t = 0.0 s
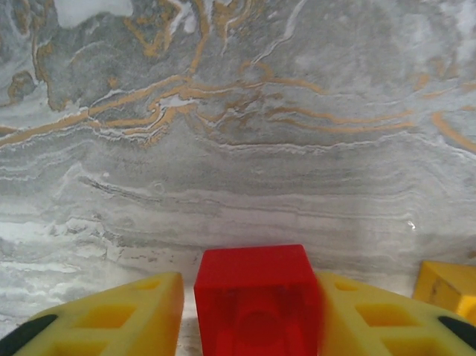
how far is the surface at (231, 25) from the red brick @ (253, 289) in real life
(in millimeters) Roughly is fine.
about 72 millimetres
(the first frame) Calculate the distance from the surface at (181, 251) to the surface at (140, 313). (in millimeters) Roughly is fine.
about 35 millimetres
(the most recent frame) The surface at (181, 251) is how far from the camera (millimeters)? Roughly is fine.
about 98 millimetres
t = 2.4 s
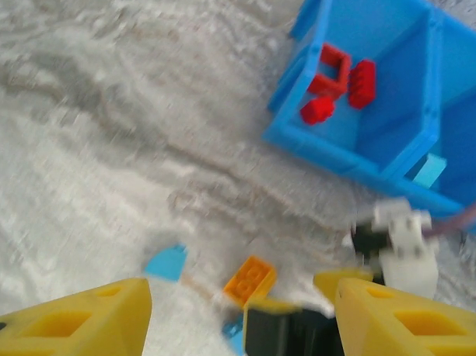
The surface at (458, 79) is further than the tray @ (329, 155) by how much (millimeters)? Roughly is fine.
about 120 millimetres
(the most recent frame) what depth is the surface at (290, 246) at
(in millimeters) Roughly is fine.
about 351 millimetres
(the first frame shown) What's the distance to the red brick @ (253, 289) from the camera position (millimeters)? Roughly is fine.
about 75 millimetres
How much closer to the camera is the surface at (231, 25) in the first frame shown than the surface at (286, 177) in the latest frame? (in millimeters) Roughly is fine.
296 millimetres
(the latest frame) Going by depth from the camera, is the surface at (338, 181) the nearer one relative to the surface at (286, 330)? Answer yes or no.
no
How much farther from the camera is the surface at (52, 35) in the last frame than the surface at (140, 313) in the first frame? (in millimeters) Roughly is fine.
271 millimetres
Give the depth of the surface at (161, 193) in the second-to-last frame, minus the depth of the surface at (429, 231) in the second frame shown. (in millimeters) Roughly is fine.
-75 millimetres
